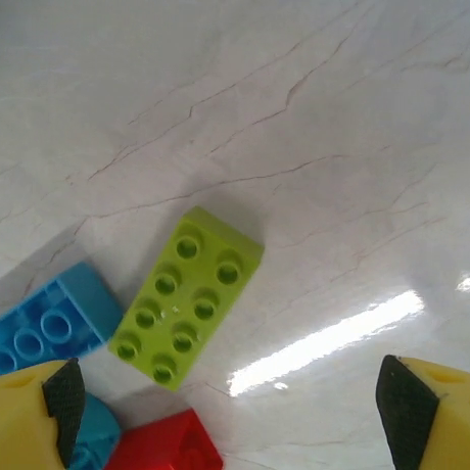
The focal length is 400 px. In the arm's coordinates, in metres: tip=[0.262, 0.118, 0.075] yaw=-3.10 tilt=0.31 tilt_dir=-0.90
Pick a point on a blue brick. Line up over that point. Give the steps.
Blue brick: pixel (69, 318)
Spot straight below the gripper: (260, 283)
Error right in the image ≈ -0.069 m
Error up in the image ≈ -0.010 m
Image right, in the arm's axes = (cos(yaw), sin(yaw)) = (cos(-3.10), sin(-3.10)) = (-0.999, -0.042)
Image up, in the arm's axes = (-sin(yaw), cos(yaw)) = (0.042, -0.999)
Move = error right × image right + error up × image up = -0.069 × (-0.999, -0.042) + (-0.010) × (0.042, -0.999) = (0.069, 0.013) m
Target = tip + move = (0.262, 0.118) + (0.069, 0.013) = (0.331, 0.131) m
Distance to move = √(0.069² + 0.013²) = 0.070 m
Lined up to begin with (within 0.02 m)? 0.070 ≥ 0.02, so no
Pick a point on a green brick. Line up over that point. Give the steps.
Green brick: pixel (208, 260)
Spot straight below the gripper: (260, 283)
Error right in the image ≈ -0.016 m
Error up in the image ≈ 0.015 m
Image right, in the arm's axes = (cos(yaw), sin(yaw)) = (cos(-3.10), sin(-3.10)) = (-0.999, -0.042)
Image up, in the arm's axes = (-sin(yaw), cos(yaw)) = (0.042, -0.999)
Move = error right × image right + error up × image up = -0.016 × (-0.999, -0.042) + 0.015 × (0.042, -0.999) = (0.017, -0.014) m
Target = tip + move = (0.262, 0.118) + (0.017, -0.014) = (0.279, 0.104) m
Distance to move = √(0.017² + (-0.014)²) = 0.022 m
Lined up to begin with (within 0.02 m)? 0.022 ≥ 0.02, so no
